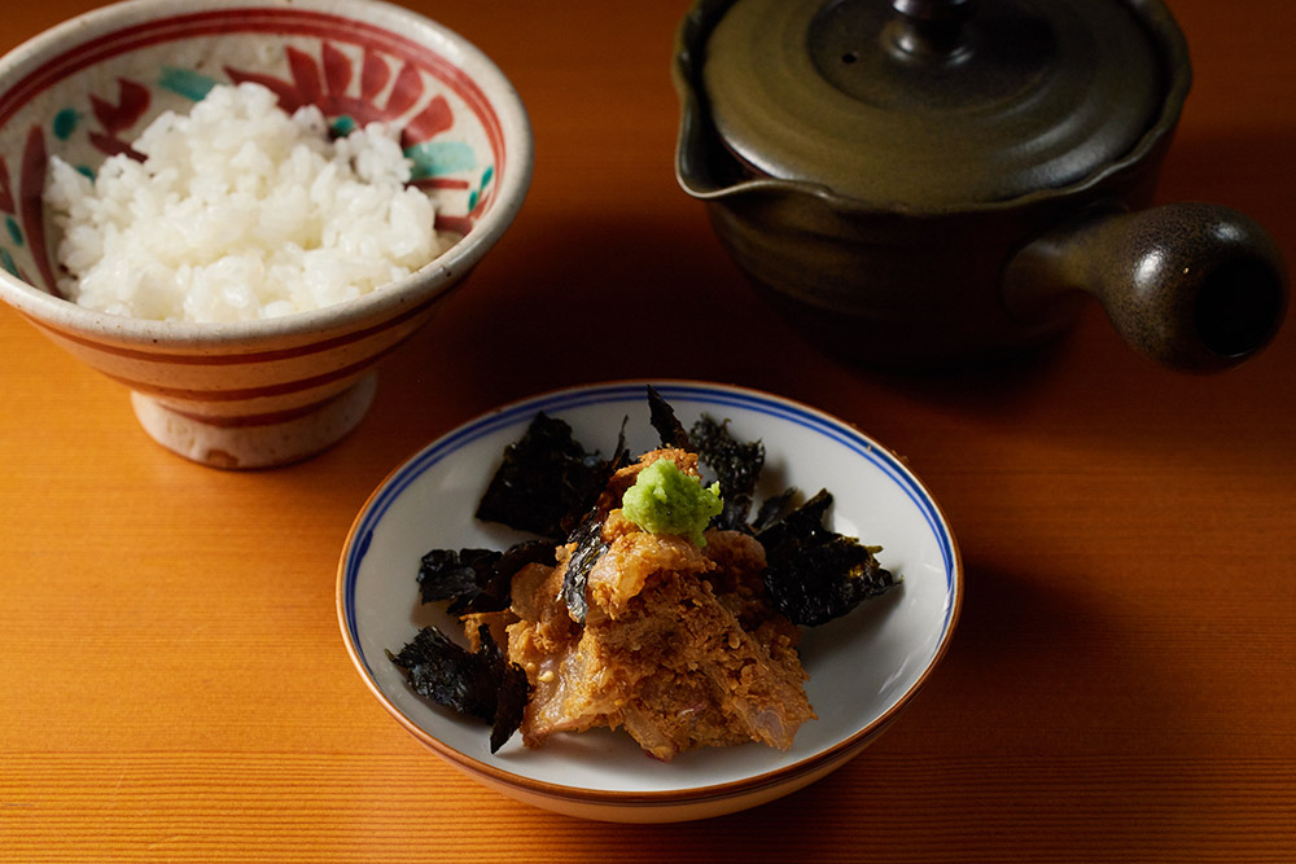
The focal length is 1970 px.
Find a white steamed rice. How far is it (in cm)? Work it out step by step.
Pixel: (240, 216)
Edge pixels: (65, 228), (430, 201)
Span in pixels = √((430 - 65)² + (228 - 201)²) = 366 px
Real span ≈ 9.0 cm
Distance = focal length × real span / span in pixels = 1970 × 9.0 / 366 = 48.4 cm
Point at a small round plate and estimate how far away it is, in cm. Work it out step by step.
Pixel: (607, 759)
Edge pixels: (337, 599), (959, 604)
Span in pixels = √((959 - 337)² + (604 - 599)²) = 622 px
Real span ≈ 12.8 cm
Distance = focal length × real span / span in pixels = 1970 × 12.8 / 622 = 40.5 cm
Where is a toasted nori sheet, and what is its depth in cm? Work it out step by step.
Pixel: (467, 679)
Edge pixels: (406, 645), (521, 711)
Span in pixels = √((521 - 406)² + (711 - 645)²) = 133 px
Real span ≈ 2.6 cm
Distance = focal length × real span / span in pixels = 1970 × 2.6 / 133 = 38.5 cm
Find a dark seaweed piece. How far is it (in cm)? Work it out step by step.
Pixel: (818, 566)
Edge pixels: (766, 529), (868, 599)
Span in pixels = √((868 - 766)² + (599 - 529)²) = 124 px
Real span ≈ 2.5 cm
Distance = focal length × real span / span in pixels = 1970 × 2.5 / 124 = 39.7 cm
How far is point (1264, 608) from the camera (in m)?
0.43
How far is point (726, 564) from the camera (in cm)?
40.1
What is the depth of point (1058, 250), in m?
0.43
